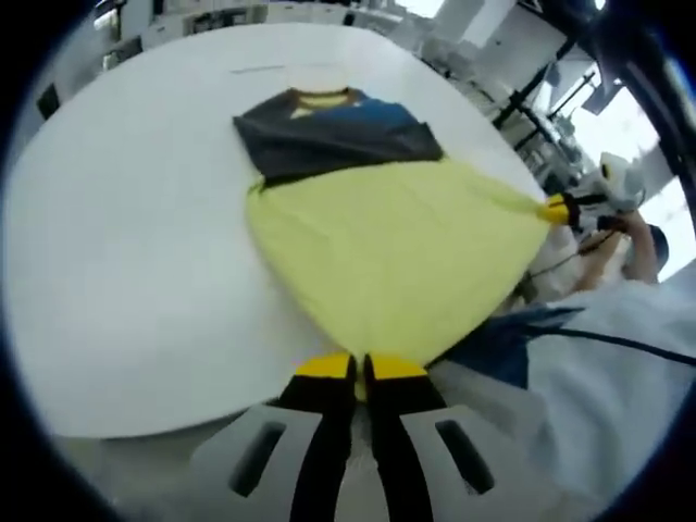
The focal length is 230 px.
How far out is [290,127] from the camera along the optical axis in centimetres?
28.1

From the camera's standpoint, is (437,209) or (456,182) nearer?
(437,209)

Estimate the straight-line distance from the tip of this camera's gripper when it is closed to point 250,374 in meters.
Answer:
0.119

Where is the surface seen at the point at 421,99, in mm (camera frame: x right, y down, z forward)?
(162, -397, 478)

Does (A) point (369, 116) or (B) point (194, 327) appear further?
(A) point (369, 116)

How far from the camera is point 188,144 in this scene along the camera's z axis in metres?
0.236

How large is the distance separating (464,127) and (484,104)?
154.99 inches

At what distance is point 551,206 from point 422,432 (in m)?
0.362

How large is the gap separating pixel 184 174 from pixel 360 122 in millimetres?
269

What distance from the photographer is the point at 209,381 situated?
0.154 m

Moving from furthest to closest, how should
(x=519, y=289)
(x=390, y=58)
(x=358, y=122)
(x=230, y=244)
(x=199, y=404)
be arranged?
(x=519, y=289) → (x=390, y=58) → (x=358, y=122) → (x=230, y=244) → (x=199, y=404)

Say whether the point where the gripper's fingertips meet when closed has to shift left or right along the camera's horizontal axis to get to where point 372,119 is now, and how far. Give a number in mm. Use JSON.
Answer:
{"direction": "right", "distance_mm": 26}

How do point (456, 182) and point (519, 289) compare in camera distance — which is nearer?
point (456, 182)

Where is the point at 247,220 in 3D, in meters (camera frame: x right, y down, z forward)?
(-0.118, -0.037, 0.225)

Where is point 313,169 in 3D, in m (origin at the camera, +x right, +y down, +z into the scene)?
(-0.049, -0.095, 0.241)

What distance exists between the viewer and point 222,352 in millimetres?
170

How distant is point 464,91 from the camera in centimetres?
291.5

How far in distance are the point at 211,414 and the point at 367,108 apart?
47.6cm

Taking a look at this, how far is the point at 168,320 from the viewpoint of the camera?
0.525 ft

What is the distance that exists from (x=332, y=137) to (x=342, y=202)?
124 millimetres

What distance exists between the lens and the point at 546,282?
30.22 inches

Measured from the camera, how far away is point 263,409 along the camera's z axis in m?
0.061

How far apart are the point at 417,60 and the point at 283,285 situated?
101.2 cm

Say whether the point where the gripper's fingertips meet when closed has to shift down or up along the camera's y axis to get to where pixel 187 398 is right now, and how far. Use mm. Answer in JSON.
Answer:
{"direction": "down", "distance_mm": 83}

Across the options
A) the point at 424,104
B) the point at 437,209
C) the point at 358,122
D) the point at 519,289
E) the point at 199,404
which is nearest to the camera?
the point at 199,404

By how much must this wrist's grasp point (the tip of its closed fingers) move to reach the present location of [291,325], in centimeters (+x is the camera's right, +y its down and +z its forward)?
(-5.8, 1.5, 7.6)

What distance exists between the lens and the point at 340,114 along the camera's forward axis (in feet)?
1.059
